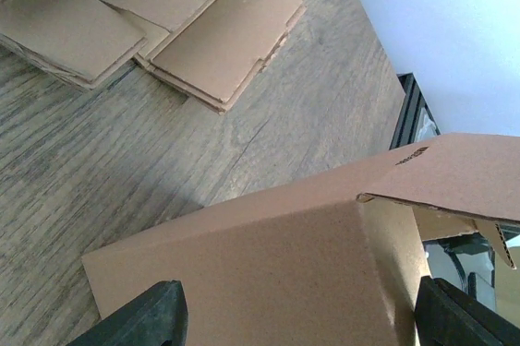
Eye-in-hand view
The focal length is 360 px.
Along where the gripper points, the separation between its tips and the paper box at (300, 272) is 0.5 centimetres.
